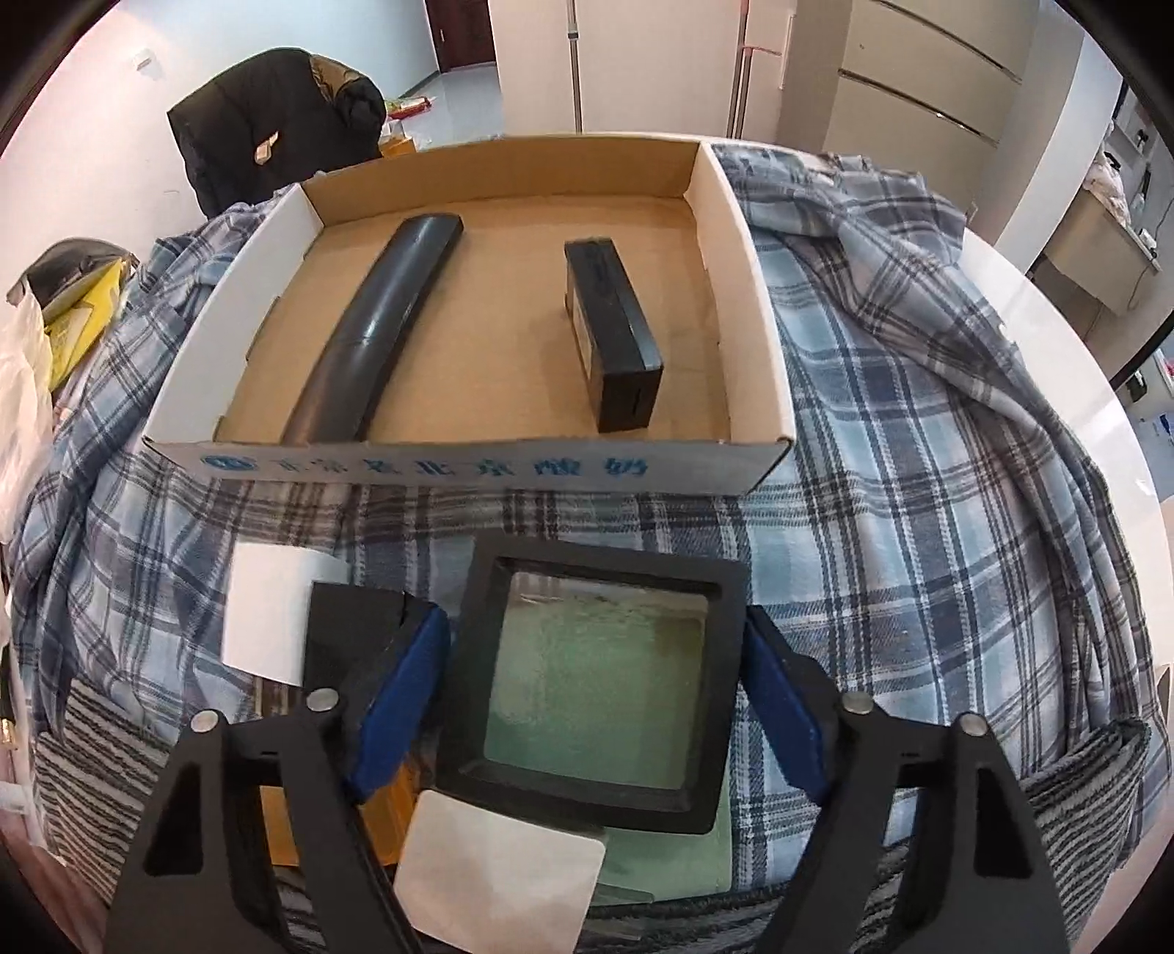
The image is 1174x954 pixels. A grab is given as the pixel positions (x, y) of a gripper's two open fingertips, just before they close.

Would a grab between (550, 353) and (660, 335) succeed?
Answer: Yes

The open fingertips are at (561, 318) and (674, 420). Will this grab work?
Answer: No

